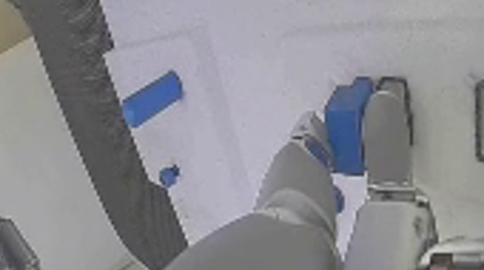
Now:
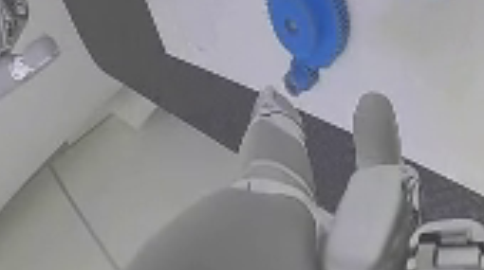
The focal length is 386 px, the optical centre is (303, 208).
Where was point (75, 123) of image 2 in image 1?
out of view
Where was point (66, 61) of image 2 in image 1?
[92, 214]
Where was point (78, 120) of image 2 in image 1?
out of view
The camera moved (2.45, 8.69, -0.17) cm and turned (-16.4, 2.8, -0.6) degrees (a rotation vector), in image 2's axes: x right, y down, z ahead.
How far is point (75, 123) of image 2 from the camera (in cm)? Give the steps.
Match in image 1: out of view, so can't triangulate
Estimated depth ≈ 158.3 cm
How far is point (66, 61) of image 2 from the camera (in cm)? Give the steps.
Match in image 1: (92, 214)
Lens distortion: too large to triangulate
Estimated depth ≈ 140.0 cm
